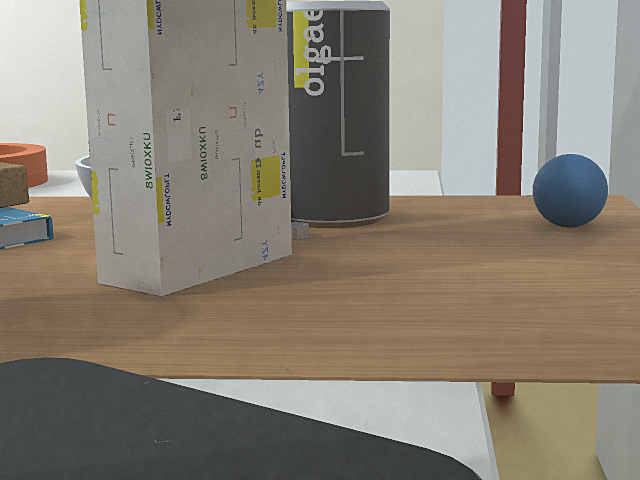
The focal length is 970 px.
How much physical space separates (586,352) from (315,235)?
0.704 ft

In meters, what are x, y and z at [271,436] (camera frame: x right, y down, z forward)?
(-0.012, 0.049, 0.244)

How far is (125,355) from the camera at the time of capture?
1.092ft

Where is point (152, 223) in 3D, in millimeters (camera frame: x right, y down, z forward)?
(-69, -7, 398)

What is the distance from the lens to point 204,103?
1.345ft

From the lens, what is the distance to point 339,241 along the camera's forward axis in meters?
0.50

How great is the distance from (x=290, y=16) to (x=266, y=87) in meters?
0.09

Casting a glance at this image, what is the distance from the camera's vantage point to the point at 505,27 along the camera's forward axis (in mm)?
2214

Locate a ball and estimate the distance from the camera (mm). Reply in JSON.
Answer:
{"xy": [570, 190], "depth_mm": 507}

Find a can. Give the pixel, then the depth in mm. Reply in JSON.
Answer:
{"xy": [339, 112], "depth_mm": 519}

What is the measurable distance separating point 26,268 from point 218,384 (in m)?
0.18

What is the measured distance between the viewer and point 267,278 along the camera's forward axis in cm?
43.2

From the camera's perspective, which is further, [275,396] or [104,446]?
[275,396]

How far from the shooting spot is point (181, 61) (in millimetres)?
396

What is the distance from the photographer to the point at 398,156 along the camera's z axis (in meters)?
1.03

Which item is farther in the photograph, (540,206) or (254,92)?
(540,206)

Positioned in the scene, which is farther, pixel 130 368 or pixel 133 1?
pixel 133 1

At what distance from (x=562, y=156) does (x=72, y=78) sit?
670 mm

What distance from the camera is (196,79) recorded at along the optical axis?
404mm
